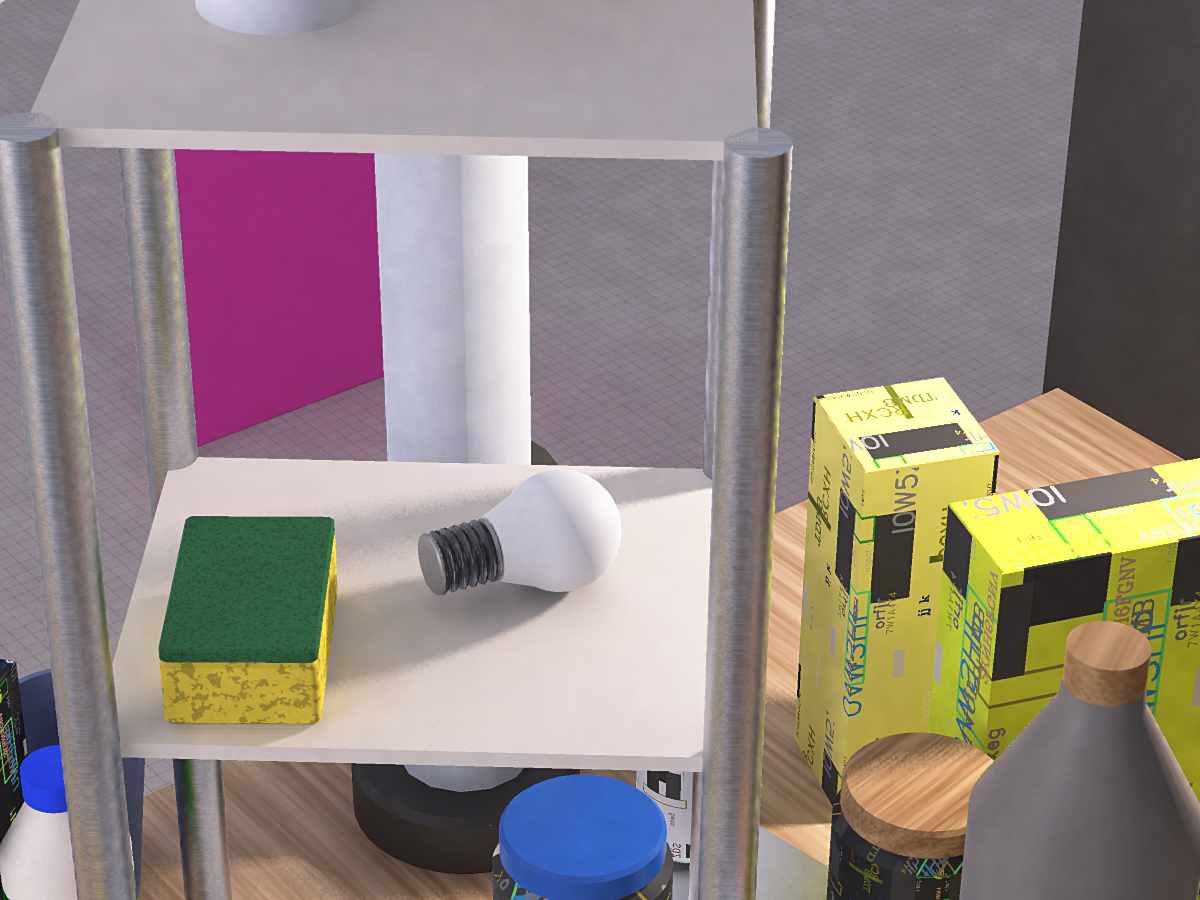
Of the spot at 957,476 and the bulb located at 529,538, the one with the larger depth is the spot at 957,476.
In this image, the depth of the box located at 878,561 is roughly 1.36 m.
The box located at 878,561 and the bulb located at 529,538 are 0.28 m apart.
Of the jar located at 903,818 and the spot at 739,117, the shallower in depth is the spot at 739,117.
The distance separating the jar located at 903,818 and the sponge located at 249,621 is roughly 0.31 m.
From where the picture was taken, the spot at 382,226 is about 1.26 m away.
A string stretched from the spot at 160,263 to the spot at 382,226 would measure 0.12 m.
